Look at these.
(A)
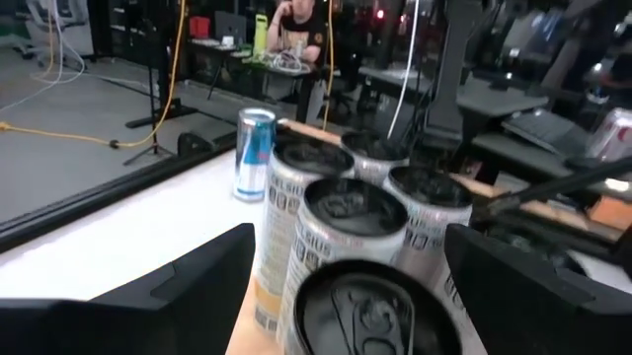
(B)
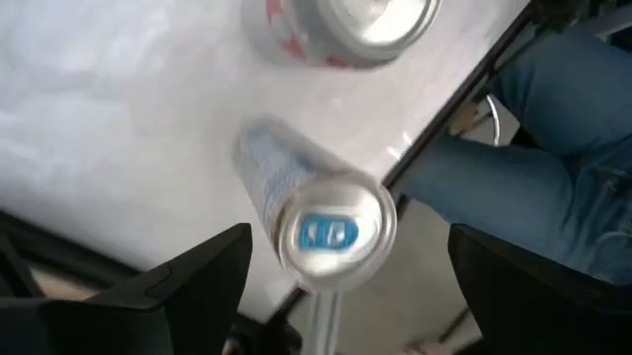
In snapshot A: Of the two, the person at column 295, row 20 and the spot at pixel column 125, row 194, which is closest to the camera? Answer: the spot at pixel column 125, row 194
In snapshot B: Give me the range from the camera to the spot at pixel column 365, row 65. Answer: 12.4 centimetres
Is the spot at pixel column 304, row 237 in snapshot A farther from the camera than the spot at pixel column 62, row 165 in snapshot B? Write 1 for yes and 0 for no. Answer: 0
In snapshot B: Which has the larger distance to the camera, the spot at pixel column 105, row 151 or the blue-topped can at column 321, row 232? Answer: the spot at pixel column 105, row 151
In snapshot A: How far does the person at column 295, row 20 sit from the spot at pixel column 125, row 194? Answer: 209.2 centimetres
